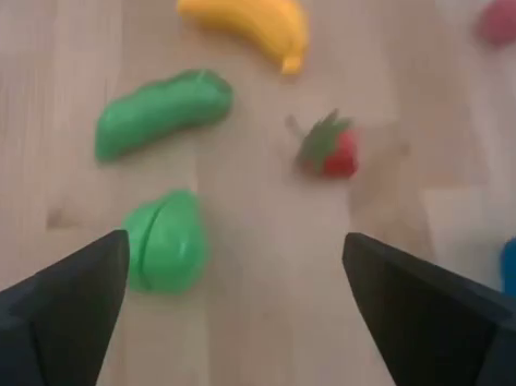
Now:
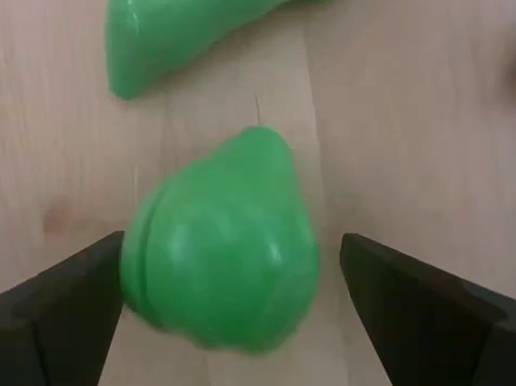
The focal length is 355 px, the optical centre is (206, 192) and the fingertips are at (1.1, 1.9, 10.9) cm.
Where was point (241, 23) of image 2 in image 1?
[158, 134]
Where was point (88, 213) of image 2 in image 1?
[73, 219]
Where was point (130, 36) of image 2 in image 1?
[106, 134]
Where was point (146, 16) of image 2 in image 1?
[114, 127]
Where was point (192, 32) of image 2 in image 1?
[134, 135]
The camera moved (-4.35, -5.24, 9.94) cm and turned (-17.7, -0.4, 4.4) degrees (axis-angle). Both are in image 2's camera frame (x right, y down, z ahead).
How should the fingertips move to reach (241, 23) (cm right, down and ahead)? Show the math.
Same point in image 1: (158, 134)
Lens distortion: small
Corrected for the turn = (158, 134) rotated by (17.7, 0.4, -4.4) degrees = (146, 16)
Shift in x = 146 − 241 = -95 px
Pixels from centre = 146 − 206 = -60 px
Depth = (focal length × move right − pixels from centre × move ahead) / shift = (355 × (-4.35) − (-60) × 9.94) / (-95) = (-1544.25 − (-596.4)) / (-95) = -947.85 / (-95) = 10.0 cm
Right of the camera = (x − centre x) × depth / focal length = (241 − 206) × 10.0 / 355 = 1.0 cm
Down from the camera = (y − centre y) × depth / focal length = (23 − 192) × 10.0 / 355 = -4.8 cm
Offset = (right, down, depth) − fingertips = (1.0, -4.8, 10.0) − (1.1, 1.9, 10.9) = (-0.1, -6.7, -0.9) cm
Between the fingers? no
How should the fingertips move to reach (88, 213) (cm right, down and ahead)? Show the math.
Same point in image 1: (73, 219)
Lens distortion: small
Corrected for the turn = (73, 219) rotated by (17.7, 0.4, -4.4) degrees = (71, 118)
Shift in y = 118 − 213 = -95 px
Pixels from centre = 118 − 192 = -74 px
Depth = (focal length × move down − pixels from centre × move ahead) / shift = (355 × (-5.24) − (-74) × 9.94) / (-95) = (-1860.2 − (-735.56)) / (-95) = -1124.64 / (-95) = 11.8 cm
Right of the camera = (x − centre x) × depth / focal length = (88 − 206) × 11.8 / 355 = -3.9 cm
Down from the camera = (y − centre y) × depth / focal length = (213 − 192) × 11.8 / 355 = 0.7 cm
Offset = (right, down, depth) − fingertips = (-3.9, 0.7, 11.8) − (1.1, 1.9, 10.9) = (-5.0, -1.2, 0.9) cm
Between the fingers? maybe
